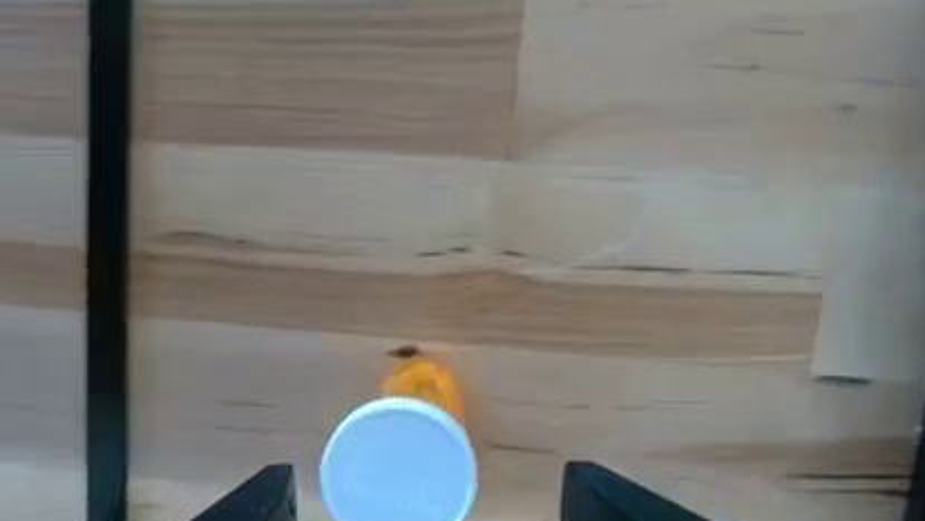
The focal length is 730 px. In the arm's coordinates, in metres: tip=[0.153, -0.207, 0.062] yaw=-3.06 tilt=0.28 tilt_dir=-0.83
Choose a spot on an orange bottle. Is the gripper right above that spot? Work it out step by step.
Orange bottle: pixel (401, 470)
Going straight down, the gripper lands at: (446, 470)
Gap right in the picture ≈ -0.008 m
Gap up in the picture ≈ 0.000 m
Picture right, in the arm's axes = (cos(yaw), sin(yaw)) = (cos(-3.06), sin(-3.06)) = (-0.997, -0.082)
Picture up, in the arm's axes = (-sin(yaw), cos(yaw)) = (0.082, -0.997)
Move = gap right × picture right + gap up × picture up = -0.008 × (-0.997, -0.082) + 0.000 × (0.082, -0.997) = (0.008, 0.001) m
Target = tip + move = (0.153, -0.207) + (0.008, 0.001) = (0.161, -0.206) m
Distance to move = √(0.008² + 0.001²) = 0.008 m
Lined up (within 0.02 m)? 0.008 < 0.02, so yes
